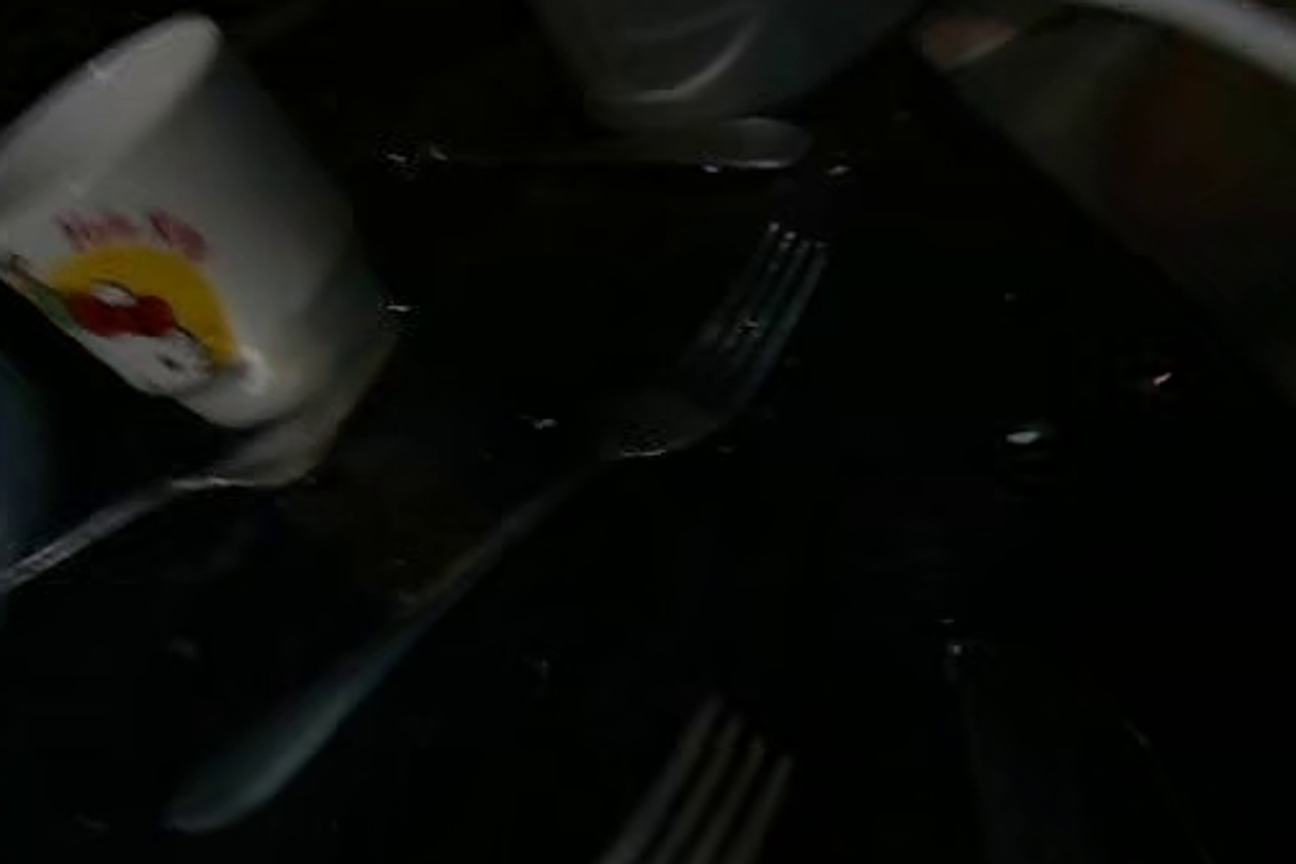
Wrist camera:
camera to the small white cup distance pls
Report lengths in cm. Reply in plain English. It's roughly 24.4 centimeters from the lens.
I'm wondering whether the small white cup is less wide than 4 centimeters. No
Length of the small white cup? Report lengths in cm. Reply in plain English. Somewhere around 10.9 centimeters.
